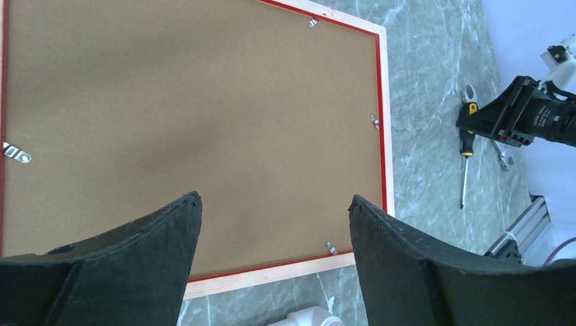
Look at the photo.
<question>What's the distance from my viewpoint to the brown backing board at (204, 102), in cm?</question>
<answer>30.3</answer>
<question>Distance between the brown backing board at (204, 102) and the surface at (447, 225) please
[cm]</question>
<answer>45.6</answer>
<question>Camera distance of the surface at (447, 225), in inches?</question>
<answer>20.2</answer>
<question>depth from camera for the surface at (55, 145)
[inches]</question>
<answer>9.6</answer>
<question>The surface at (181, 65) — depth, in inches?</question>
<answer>11.6</answer>
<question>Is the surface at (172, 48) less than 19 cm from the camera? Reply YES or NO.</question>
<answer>NO</answer>
